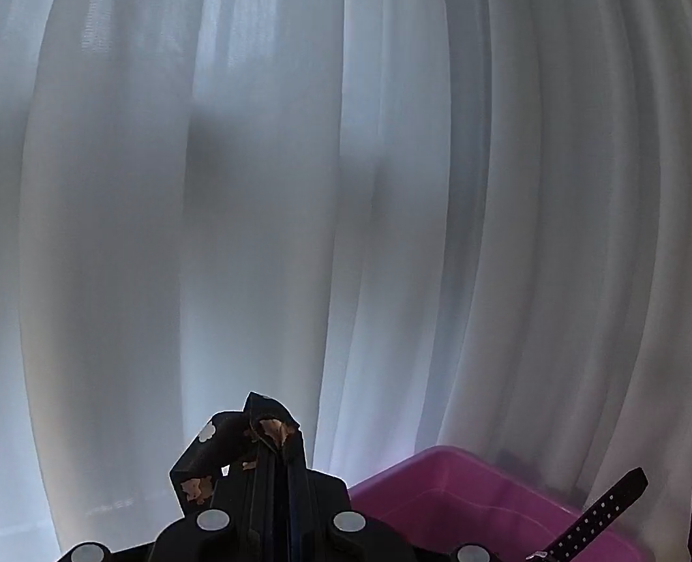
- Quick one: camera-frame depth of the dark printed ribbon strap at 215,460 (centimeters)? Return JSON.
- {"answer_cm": 10.6}
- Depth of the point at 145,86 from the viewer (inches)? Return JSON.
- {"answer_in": 8.5}
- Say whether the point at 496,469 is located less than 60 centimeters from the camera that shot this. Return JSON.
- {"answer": true}
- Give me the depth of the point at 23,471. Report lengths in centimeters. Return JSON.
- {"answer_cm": 20.0}
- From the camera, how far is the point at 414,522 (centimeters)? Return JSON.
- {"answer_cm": 45.9}
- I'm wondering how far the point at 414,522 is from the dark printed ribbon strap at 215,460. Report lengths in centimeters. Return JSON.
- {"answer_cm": 46.1}
